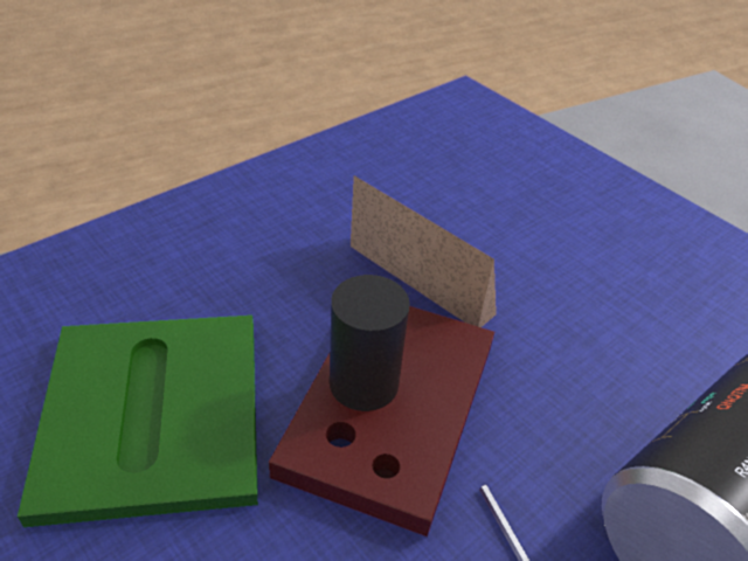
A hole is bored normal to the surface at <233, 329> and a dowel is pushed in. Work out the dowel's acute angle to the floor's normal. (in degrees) roughly 0 deg
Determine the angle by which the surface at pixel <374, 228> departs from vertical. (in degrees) roughly 0 deg
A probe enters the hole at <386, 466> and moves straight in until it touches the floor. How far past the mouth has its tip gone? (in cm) roughly 1.3 centimeters
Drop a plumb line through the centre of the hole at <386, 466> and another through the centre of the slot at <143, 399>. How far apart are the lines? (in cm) roughly 11.9 centimeters
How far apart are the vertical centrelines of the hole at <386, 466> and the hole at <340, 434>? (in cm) roughly 2.6 centimeters
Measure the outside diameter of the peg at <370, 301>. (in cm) roughly 3.4 centimeters
